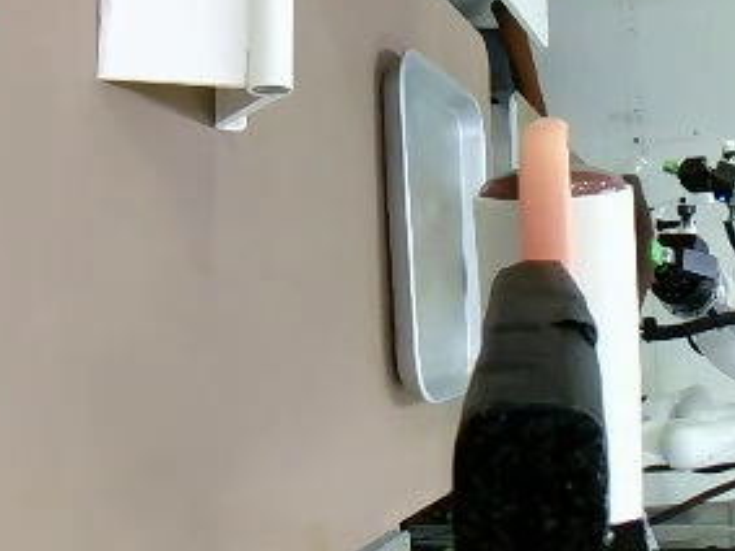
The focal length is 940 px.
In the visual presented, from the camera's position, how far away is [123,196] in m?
0.530

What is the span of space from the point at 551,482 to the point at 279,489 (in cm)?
59.9

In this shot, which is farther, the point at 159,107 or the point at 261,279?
the point at 261,279

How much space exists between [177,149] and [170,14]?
0.094 meters

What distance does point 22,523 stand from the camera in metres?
0.430

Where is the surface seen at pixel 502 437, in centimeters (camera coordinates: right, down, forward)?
(1.5, 1.8, 10.2)

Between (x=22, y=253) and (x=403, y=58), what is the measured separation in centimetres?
54.1

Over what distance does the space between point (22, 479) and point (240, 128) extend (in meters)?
0.296

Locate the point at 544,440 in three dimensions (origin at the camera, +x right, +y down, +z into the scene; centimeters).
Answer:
(1.9, 1.8, 10.1)

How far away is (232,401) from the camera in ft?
2.070

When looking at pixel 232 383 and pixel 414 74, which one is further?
pixel 414 74

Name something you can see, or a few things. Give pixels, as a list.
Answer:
- peach-coloured handle (544,191)

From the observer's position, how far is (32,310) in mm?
452

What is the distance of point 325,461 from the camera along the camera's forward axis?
760mm

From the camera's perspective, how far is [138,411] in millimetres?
531

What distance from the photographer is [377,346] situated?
0.875m

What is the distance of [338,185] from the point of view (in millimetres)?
812

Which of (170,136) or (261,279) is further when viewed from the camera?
(261,279)
